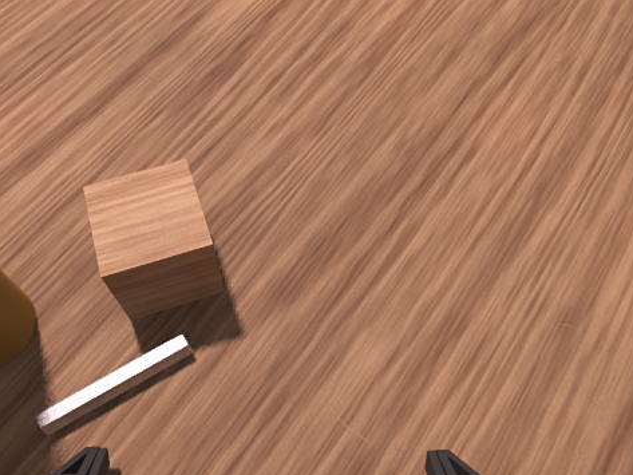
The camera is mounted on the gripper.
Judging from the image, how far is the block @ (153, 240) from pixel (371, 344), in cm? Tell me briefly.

Straight-line distance, the block @ (153, 240) to pixel (371, 344): 7.3 cm.

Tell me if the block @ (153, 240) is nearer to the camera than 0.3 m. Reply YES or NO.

YES

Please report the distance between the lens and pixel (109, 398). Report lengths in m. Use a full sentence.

Pixel (109, 398) has a depth from the camera of 0.153 m.

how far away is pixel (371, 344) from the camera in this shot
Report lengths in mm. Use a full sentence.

The z-distance from the camera to pixel (371, 344) is 170 mm.

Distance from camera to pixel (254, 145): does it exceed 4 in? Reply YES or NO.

YES

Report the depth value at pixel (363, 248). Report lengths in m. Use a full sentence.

The estimated depth of pixel (363, 248) from the camera is 0.187 m.

